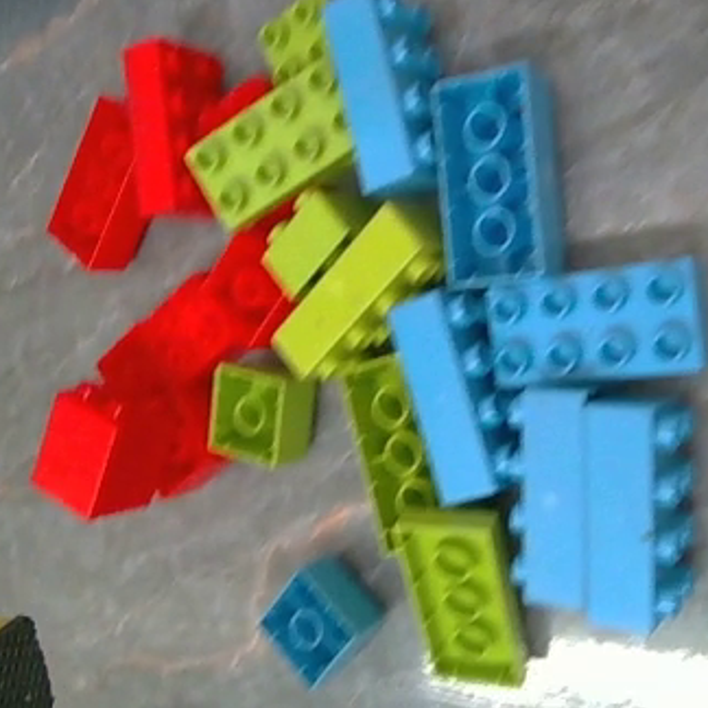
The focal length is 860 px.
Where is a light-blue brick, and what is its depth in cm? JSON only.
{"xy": [494, 116], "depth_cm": 26.5}
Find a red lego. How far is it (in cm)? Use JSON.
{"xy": [173, 79], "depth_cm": 31.6}
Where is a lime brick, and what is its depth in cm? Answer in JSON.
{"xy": [451, 547], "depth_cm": 26.4}
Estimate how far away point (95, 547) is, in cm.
38.6
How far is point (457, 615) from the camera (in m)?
0.276
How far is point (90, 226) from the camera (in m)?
0.346
